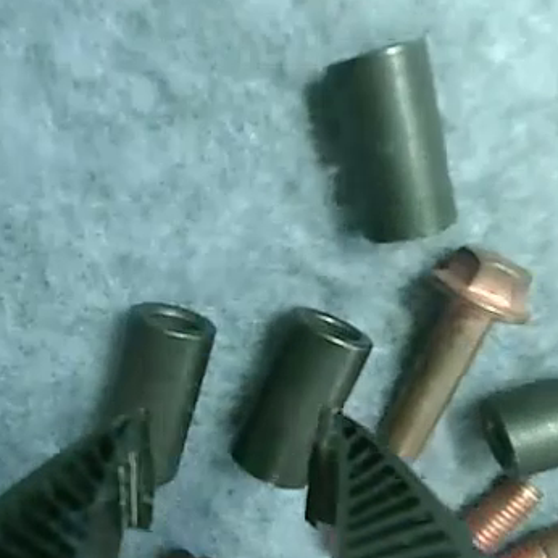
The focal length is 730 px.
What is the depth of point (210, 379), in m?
0.16
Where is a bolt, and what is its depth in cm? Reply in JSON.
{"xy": [487, 289], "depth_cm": 13.7}
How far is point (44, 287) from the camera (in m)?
0.15
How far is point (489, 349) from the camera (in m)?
0.15
